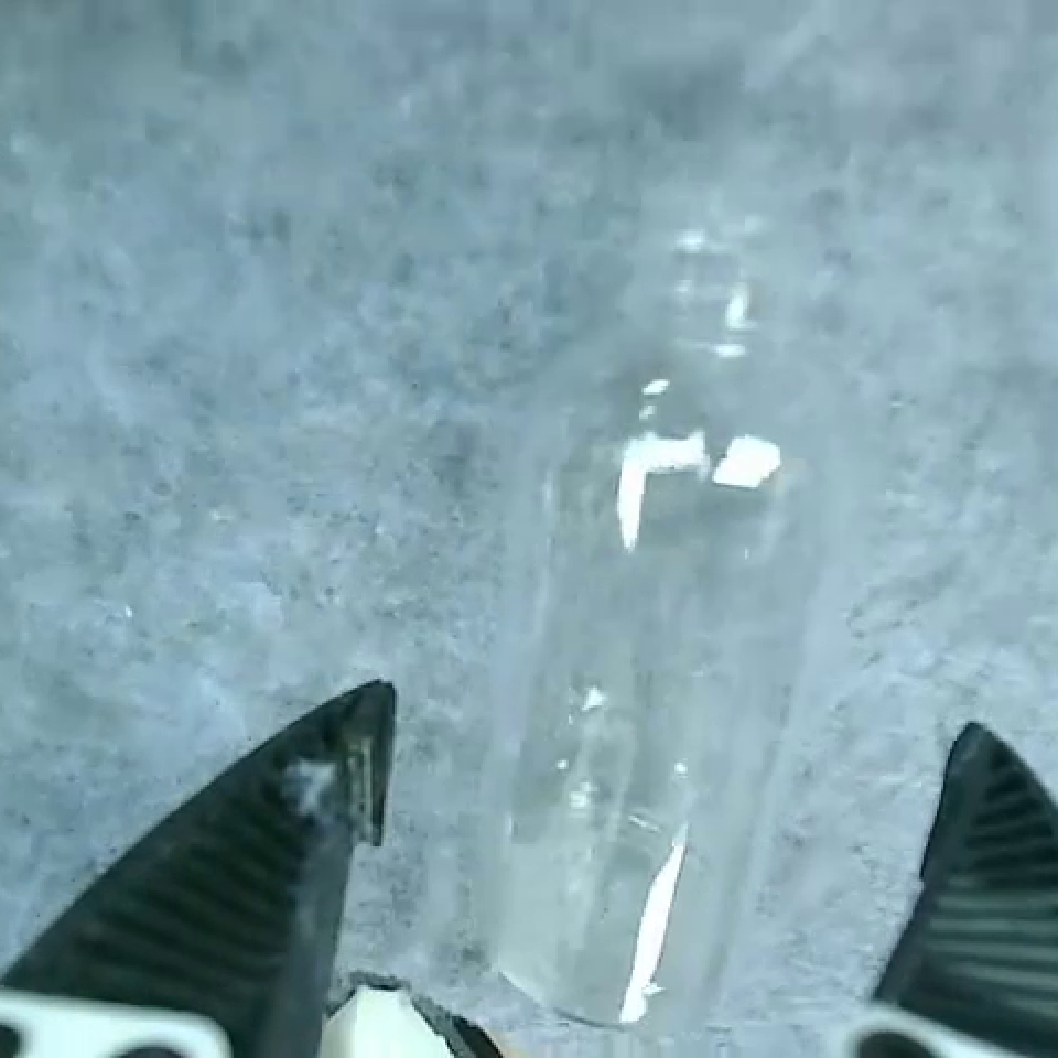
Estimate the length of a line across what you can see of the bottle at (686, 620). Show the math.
Physical span ≈ 4.4 cm
Edge pixels: (515, 603), (802, 633)
Apparent span = √((802 − 515)² + (633 − 603)²) = 289 px
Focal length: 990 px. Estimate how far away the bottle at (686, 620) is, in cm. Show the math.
Depth = focal length × physical span / apparent span = 990 × 4.4 / 289 = 15.1 cm
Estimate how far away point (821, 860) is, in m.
0.175
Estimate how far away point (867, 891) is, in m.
0.178
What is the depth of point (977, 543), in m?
0.143
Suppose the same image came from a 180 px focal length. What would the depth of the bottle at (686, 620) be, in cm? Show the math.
Depth = focal length × physical span / apparent span = 180 × 4.4 / 289 = 2.7 cm
